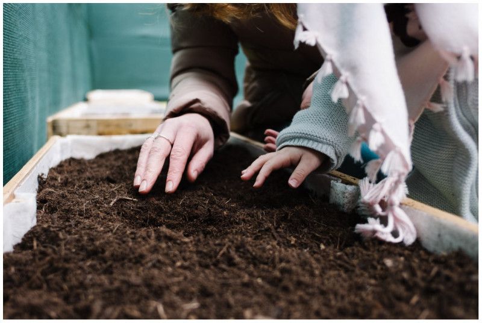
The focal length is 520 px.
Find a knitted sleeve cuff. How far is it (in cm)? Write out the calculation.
Position in the image: (314, 146)
Opposite edges: (279, 134), (341, 161)
Span in pixels = √((341 - 279)² + (161 - 134)²) = 68 px
Actual span ≈ 8.7 cm
Depth = focal length · actual span / span in pixels = 520 · 8.7 / 68 = 66.5 cm
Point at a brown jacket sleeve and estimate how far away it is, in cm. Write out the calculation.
Position in the image: (202, 68)
Opposite edges: (192, 13), (216, 144)
Span in pixels = √((216 - 192)² + (144 - 13)²) = 133 px
Actual span ≈ 26.5 cm
Depth = focal length · actual span / span in pixels = 520 · 26.5 / 133 = 103.6 cm
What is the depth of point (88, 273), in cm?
51.9
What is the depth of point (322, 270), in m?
0.53
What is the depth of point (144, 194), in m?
0.71
